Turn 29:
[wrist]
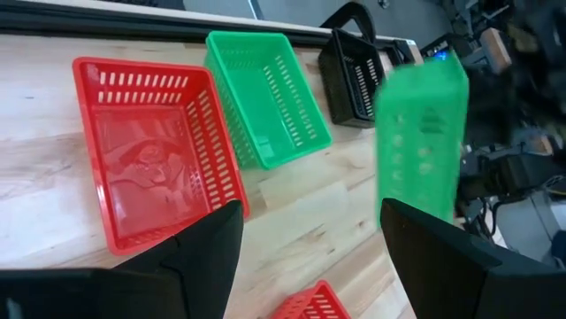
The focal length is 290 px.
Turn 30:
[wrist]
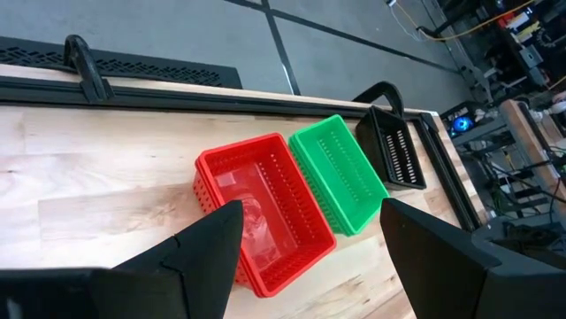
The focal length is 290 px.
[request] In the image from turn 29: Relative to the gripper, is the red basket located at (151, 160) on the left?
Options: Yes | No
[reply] Yes
